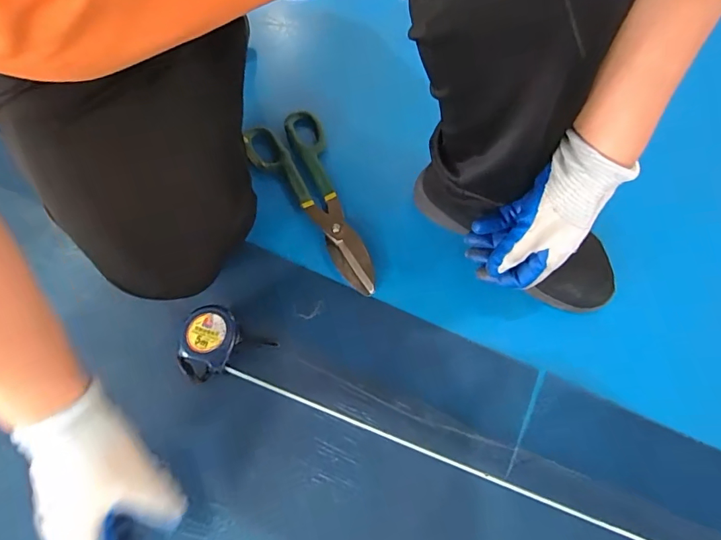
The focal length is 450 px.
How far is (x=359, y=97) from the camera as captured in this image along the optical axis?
71.1 centimetres

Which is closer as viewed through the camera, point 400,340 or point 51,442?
point 51,442

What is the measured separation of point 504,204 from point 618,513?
309 mm

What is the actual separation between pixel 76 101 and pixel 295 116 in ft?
1.016

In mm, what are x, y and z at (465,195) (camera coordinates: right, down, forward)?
(107, -76, 447)

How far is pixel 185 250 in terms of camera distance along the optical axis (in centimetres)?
44.5

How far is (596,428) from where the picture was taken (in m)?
0.446

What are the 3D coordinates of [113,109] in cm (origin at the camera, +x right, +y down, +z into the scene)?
(-21.7, -14.1, 39.3)

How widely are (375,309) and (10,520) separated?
0.420 metres

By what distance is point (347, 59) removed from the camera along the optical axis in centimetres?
70.4

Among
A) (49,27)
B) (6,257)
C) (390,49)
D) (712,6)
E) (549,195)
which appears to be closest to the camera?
(49,27)

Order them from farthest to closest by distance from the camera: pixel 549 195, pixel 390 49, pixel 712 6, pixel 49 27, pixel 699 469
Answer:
pixel 390 49 → pixel 699 469 → pixel 549 195 → pixel 712 6 → pixel 49 27

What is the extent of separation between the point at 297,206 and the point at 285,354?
198 millimetres

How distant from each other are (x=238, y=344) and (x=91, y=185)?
0.691 feet

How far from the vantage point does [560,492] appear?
0.421 meters

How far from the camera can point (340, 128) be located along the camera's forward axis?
0.734 m

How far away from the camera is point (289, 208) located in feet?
1.925

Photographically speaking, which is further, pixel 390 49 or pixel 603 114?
pixel 390 49

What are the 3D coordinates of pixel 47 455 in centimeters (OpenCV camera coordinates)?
(-23.0, 13.7, 34.1)

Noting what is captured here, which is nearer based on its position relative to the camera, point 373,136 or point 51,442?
point 51,442

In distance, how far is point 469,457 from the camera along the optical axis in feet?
1.447

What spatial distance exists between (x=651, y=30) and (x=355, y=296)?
378 millimetres

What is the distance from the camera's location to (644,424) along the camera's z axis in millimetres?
456
